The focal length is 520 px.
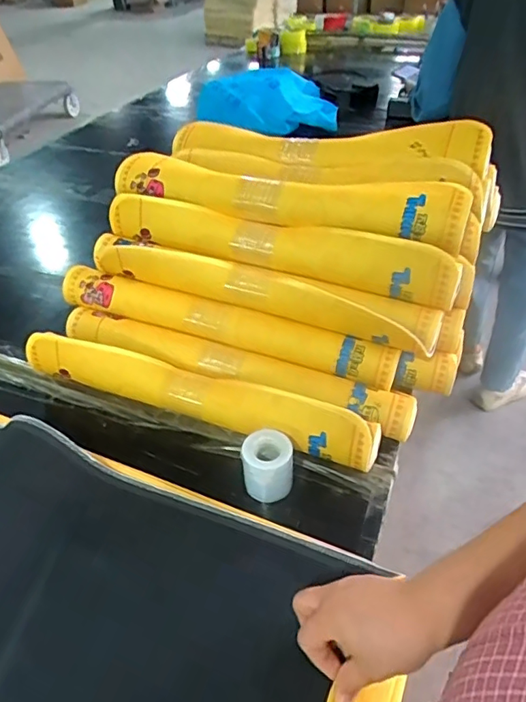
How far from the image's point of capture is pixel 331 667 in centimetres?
44.9

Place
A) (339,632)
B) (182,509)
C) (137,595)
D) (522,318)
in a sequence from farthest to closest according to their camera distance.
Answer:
1. (522,318)
2. (182,509)
3. (137,595)
4. (339,632)

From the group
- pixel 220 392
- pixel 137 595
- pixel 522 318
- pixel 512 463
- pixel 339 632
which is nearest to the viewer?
pixel 339 632

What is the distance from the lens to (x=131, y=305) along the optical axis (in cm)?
77.2

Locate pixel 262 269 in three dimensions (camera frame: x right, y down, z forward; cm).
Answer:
(0.0, -11.2, 71.1)

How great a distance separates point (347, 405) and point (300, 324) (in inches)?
5.11

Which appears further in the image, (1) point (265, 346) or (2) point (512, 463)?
(2) point (512, 463)

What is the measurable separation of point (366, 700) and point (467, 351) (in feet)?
5.684

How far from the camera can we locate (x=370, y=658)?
1.364 feet

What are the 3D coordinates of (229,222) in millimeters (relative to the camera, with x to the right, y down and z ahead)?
(-47, -184, 739)

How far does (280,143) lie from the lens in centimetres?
83.3

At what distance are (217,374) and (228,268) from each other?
0.147 metres

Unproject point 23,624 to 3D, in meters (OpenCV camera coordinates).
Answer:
(-0.226, 0.258, 0.488)

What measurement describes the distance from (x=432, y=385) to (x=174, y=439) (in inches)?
14.21

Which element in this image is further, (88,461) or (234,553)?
(88,461)

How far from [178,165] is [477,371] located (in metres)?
1.656

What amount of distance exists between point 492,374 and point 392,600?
1.569 meters

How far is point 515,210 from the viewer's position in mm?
1325

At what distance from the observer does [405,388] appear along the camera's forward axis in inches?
28.92

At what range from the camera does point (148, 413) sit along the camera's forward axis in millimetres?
724

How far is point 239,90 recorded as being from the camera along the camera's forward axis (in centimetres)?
159.7

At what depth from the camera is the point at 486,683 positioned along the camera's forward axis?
243 mm

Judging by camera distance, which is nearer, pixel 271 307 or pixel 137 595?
pixel 137 595
